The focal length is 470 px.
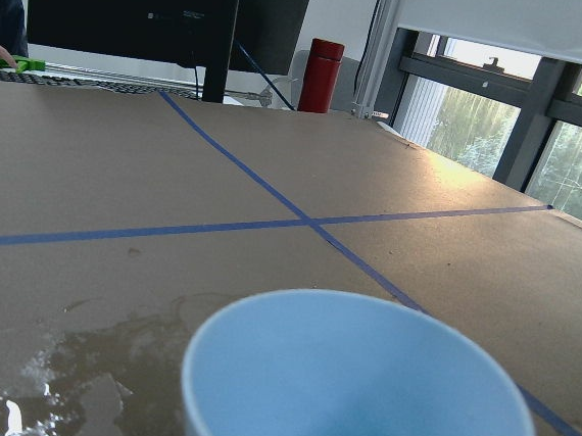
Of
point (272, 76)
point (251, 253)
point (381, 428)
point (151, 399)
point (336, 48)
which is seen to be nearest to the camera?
point (381, 428)

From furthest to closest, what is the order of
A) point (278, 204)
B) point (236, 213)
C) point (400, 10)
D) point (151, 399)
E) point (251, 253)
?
1. point (400, 10)
2. point (278, 204)
3. point (236, 213)
4. point (251, 253)
5. point (151, 399)

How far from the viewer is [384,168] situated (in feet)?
1.993

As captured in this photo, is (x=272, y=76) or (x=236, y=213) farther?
(x=272, y=76)

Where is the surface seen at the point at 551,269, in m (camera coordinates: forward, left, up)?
(0.428, -0.233, -0.046)

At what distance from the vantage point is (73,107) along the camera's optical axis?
538mm

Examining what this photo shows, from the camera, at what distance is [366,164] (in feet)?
1.980

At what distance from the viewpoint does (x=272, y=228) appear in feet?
1.212

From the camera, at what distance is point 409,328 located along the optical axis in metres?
0.166

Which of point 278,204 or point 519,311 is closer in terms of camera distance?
point 519,311

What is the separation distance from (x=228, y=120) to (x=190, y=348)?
0.542 meters

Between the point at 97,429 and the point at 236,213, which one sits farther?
the point at 236,213

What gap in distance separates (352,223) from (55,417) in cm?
29.1

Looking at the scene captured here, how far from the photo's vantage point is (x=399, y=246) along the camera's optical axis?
396 mm

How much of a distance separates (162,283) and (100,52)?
1.946 feet

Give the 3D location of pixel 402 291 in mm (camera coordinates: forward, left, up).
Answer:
(327, -77, -51)

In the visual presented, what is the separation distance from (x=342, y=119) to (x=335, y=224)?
0.478m

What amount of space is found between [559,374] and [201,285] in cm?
21.6

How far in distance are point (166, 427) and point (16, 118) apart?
0.403 meters

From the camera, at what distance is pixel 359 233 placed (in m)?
0.401

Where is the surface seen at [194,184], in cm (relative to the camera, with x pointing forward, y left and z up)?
(41.6, 8.6, 3.0)

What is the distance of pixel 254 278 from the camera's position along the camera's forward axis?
0.975 ft

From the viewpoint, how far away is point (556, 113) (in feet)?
6.352
